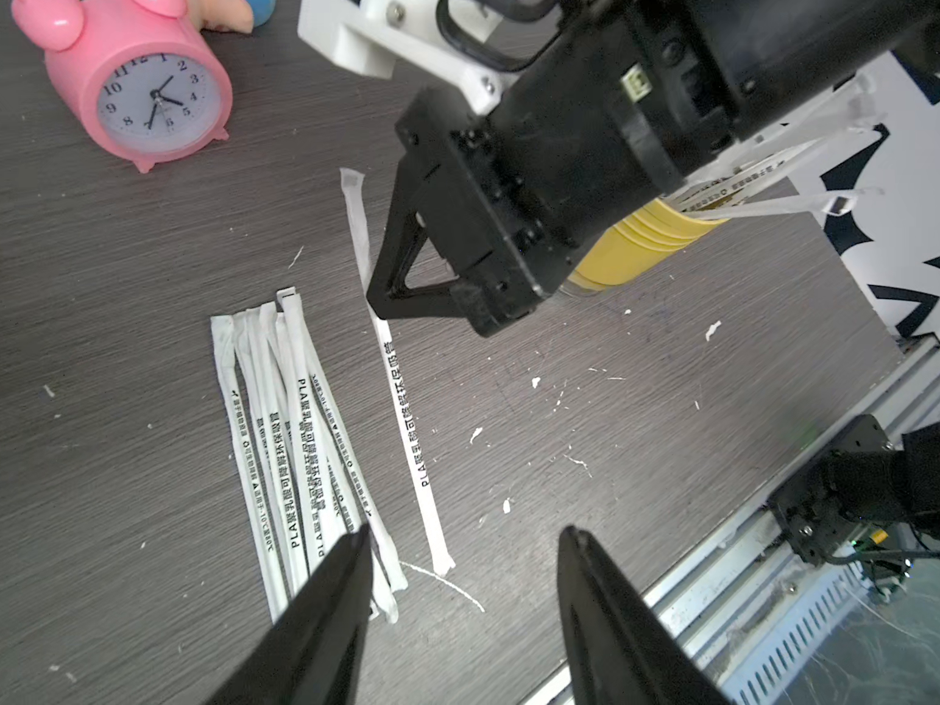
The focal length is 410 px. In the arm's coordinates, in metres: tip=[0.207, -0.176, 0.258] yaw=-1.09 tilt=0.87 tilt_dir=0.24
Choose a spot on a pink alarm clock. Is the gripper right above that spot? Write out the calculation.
Pink alarm clock: pixel (147, 93)
Spot straight below the gripper: (373, 513)
Gap right in the image: about -0.186 m
Gap up in the image: about 0.268 m
Image right, in the arm's axes = (cos(yaw), sin(yaw)) = (cos(-1.09), sin(-1.09)) = (0.462, -0.887)
Image up, in the arm's axes = (-sin(yaw), cos(yaw)) = (0.887, 0.462)
Move = gap right * image right + gap up * image up = -0.186 * (0.462, -0.887) + 0.268 * (0.887, 0.462) = (0.152, 0.289) m
Target = tip + move = (0.207, -0.176) + (0.152, 0.289) = (0.359, 0.113) m
Length of the move = sqrt(0.152^2 + 0.289^2) = 0.327 m
Lined up (within 0.02 m)? 0.327 >= 0.02, so no
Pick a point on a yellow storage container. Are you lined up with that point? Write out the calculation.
Yellow storage container: pixel (634, 253)
Spot straight below the gripper: (373, 513)
Gap right in the image: about 0.186 m
Gap up in the image: about 0.182 m
Image right, in the arm's axes = (cos(yaw), sin(yaw)) = (cos(-1.09), sin(-1.09)) = (0.462, -0.887)
Image up, in the arm's axes = (-sin(yaw), cos(yaw)) = (0.887, 0.462)
Move = gap right * image right + gap up * image up = 0.186 * (0.462, -0.887) + 0.182 * (0.887, 0.462) = (0.247, -0.081) m
Target = tip + move = (0.207, -0.176) + (0.247, -0.081) = (0.454, -0.257) m
Length of the move = sqrt(0.247^2 + (-0.081)^2) = 0.260 m
Lined up (within 0.02 m)? 0.260 >= 0.02, so no
